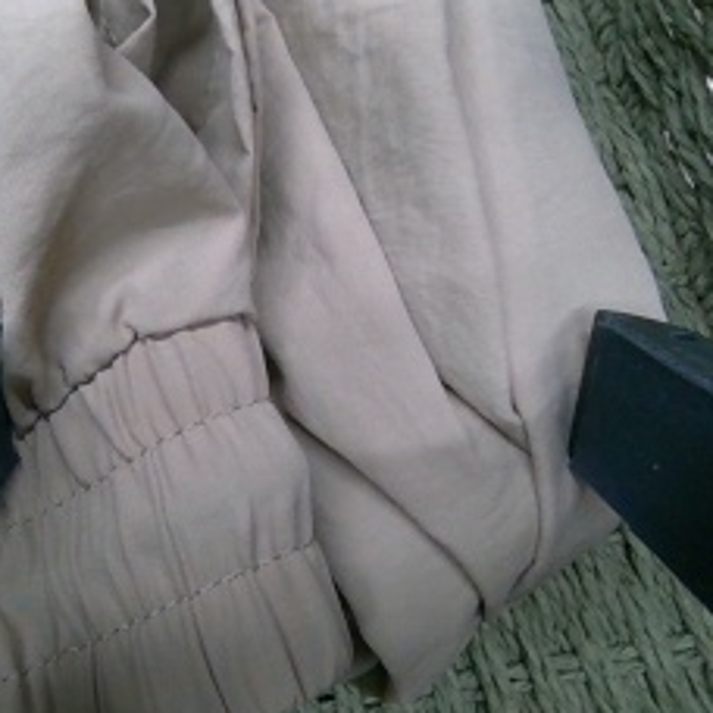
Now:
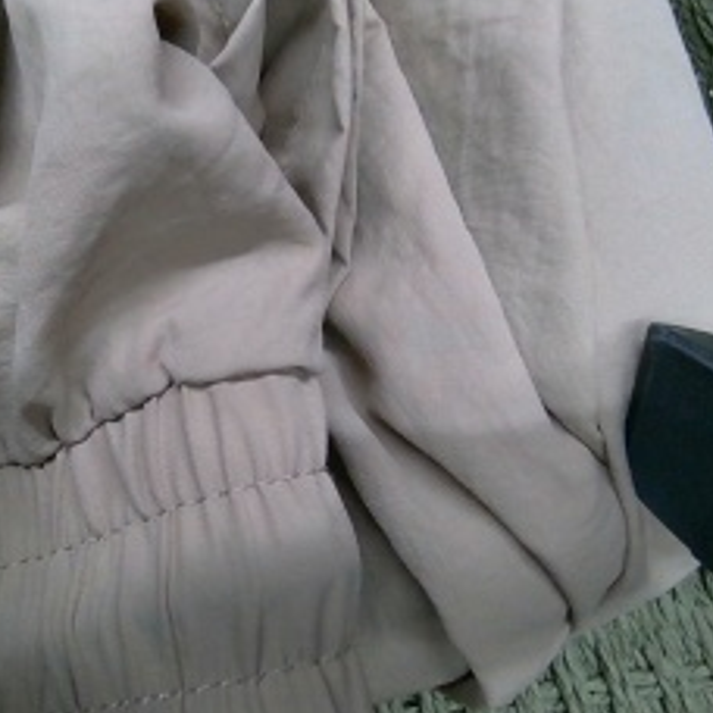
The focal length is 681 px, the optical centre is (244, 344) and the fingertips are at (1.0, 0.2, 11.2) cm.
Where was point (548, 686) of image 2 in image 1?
[467, 675]
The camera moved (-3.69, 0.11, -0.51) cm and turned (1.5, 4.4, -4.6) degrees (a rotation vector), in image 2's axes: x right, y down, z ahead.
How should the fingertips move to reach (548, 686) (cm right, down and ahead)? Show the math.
Same point in image 1: (467, 675)
Lens distortion: small
Without the rotation = (467, 675) rotated by (-1.5, -4.4, 4.6) degrees = (386, 705)
Parallax in x = 386 - 548 = -162 px
Pixels from centre = 386 - 244 = 142 px
Depth = (focal length * move right - pixels from centre * move ahead) / parallax = (681 * (-3.69) - 142 * (-0.51)) / (-162) = (-2512.89 - (-72.42)) / (-162) = -2440.47 / (-162) = 15.1 cm
Right of the camera = (x - centre x) * depth / focal length = (548 - 244) * 15.1 / 681 = 6.7 cm
Down from the camera = (y - centre y) * depth / focal length = (686 - 344) * 15.1 / 681 = 7.6 cm
From the fingertips = (right, down, depth) - fingertips = (6.7, 7.6, 15.1) - (1.0, 0.2, 11.2) = (5.7, 7.4, 3.9) cm
If I closed now, would that point be between the fingertips? no
